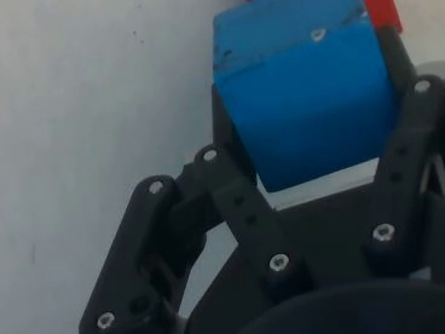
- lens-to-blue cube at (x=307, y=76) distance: 7.9 inches.
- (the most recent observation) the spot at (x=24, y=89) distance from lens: 13.7 inches.
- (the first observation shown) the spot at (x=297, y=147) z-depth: 8.3 inches.
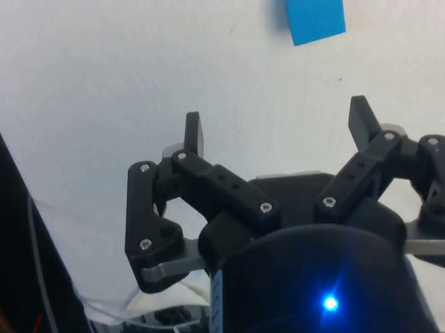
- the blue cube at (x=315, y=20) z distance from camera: 15.6 inches.
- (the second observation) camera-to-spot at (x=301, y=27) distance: 15.8 inches.
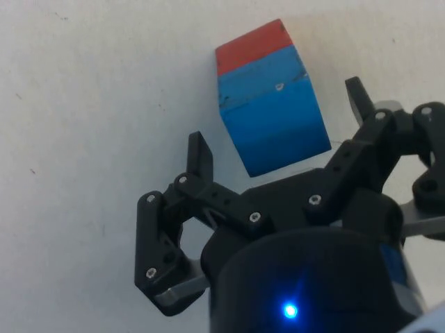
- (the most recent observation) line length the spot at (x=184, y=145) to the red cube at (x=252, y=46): 4.4 inches.
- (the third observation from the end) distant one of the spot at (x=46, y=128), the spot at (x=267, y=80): The spot at (x=46, y=128).
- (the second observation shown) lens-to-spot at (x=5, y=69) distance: 19.4 inches.
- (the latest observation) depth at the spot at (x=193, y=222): 15.8 inches.
